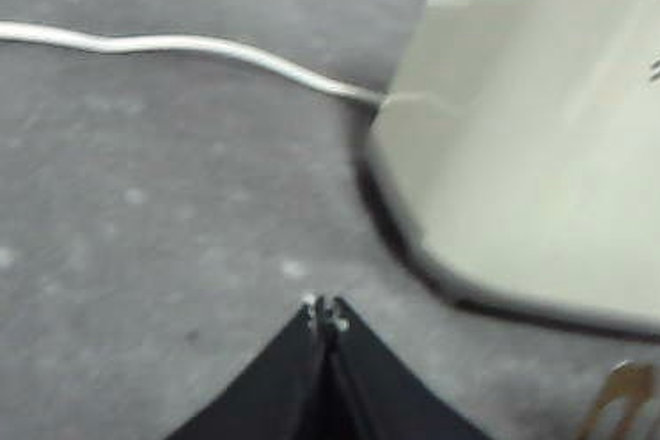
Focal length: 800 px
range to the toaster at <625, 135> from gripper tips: 236 millimeters
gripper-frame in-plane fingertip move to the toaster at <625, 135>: 123 millimeters right, 34 millimeters down
